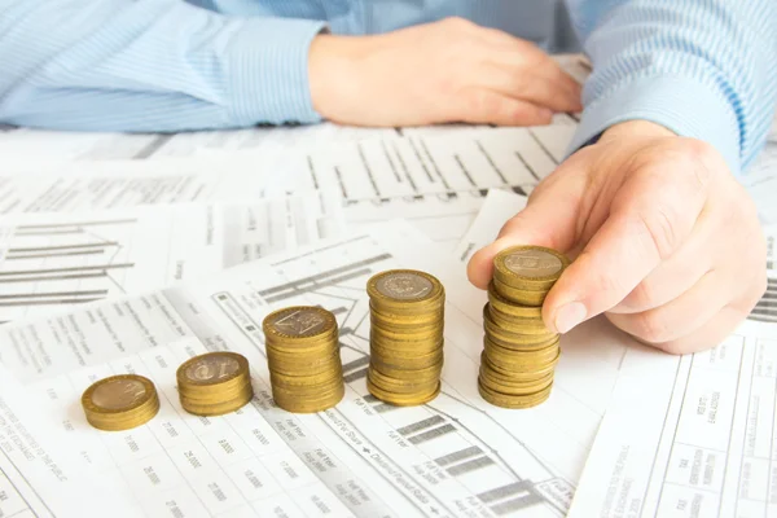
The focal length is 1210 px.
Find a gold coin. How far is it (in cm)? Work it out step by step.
Position in the image: (517, 372)
Opposite edges: (481, 363), (551, 373)
Size in pixels = √((551 − 481)² + (373 − 363)²) = 71 px
True size ≈ 2.2 cm
Distance from the camera = focal length × true size ÷ size in pixels = 1210 × 2.2 ÷ 71 = 37.5 cm
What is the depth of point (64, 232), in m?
0.50
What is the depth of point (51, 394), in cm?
39.3
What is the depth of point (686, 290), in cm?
39.5
